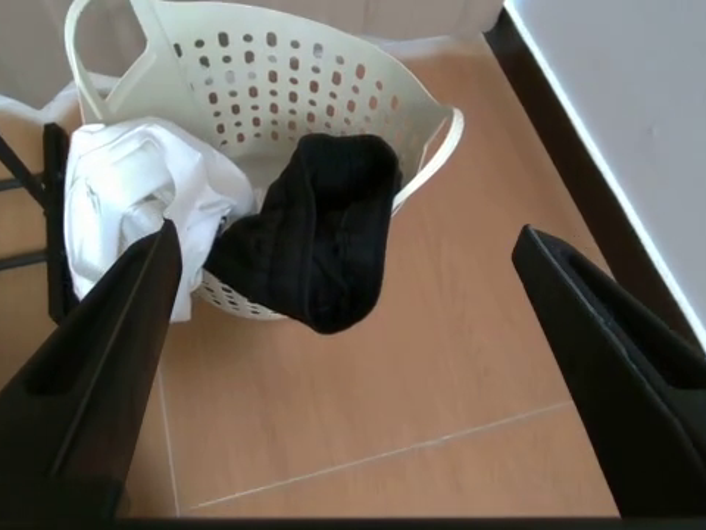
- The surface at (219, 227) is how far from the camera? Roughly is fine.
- Approx. 483 millimetres
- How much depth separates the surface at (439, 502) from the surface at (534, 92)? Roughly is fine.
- Approx. 317 millimetres
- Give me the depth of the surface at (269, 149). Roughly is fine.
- Approx. 890 millimetres
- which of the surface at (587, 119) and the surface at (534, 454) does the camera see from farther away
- The surface at (587, 119)
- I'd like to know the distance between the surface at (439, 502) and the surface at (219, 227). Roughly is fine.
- Approx. 527 millimetres
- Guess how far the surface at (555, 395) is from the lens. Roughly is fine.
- Approx. 819 millimetres
